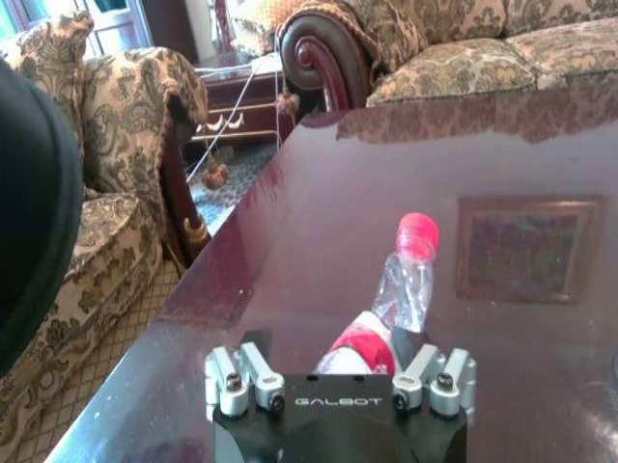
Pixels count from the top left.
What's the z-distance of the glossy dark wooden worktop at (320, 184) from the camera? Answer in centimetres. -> 50.4 cm
